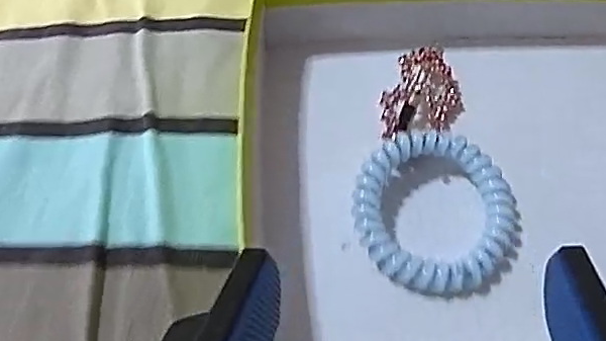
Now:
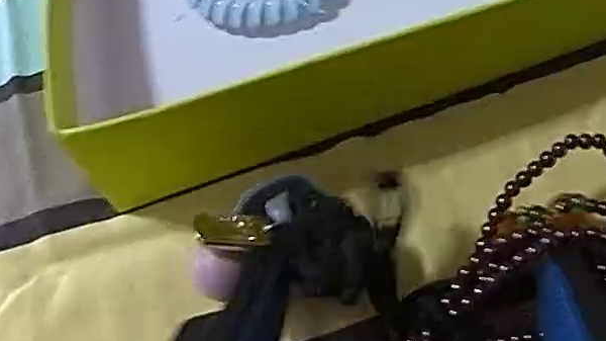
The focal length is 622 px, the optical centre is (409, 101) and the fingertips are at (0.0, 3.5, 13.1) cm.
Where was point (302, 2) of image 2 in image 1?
[466, 278]
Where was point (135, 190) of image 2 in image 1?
out of view
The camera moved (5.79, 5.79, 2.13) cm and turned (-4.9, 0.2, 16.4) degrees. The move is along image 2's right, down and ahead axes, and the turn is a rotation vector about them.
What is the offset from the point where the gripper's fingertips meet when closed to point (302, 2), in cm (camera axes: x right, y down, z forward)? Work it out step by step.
In image 1: (466, 278)
Lens distortion: small
With the camera's turn undone = (466, 278) rotated by (4.9, -0.2, -16.4) degrees = (502, 200)
Shift in x = 502 − 302 = 200 px
Pixels from centre = 502 − 409 = 93 px
Depth = (focal length × move right − pixels from centre × move ahead) / shift = (622 × 5.79 − 93 × 2.13) / 200 = (3601.38 − 198.09) / 200 = 3403.29 / 200 = 17.0 cm
Right of the camera = (x − centre x) × depth / focal length = (302 − 409) × 17.0 / 622 = -2.9 cm
Down from the camera = (y − centre y) × depth / focal length = (2 − 101) × 17.0 / 622 = -2.7 cm
Offset = (right, down, depth) − fingertips = (-2.9, -2.7, 17.0) − (0.0, 3.5, 13.1) = (-2.9, -6.2, 3.9) cm
Between the fingers? no
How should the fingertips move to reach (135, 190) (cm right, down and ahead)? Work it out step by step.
In image 1: out of view, so can't triangulate
Depth by eye ≈ 13.6 cm
Right of the camera ≈ -6.5 cm
Down from the camera ≈ 2.1 cm
Offset = (right, down, depth) − fingertips = (-6.5, 2.1, 13.6) − (0.0, 3.5, 13.1) = (-6.5, -1.4, 0.5) cm
Between the fingers? no
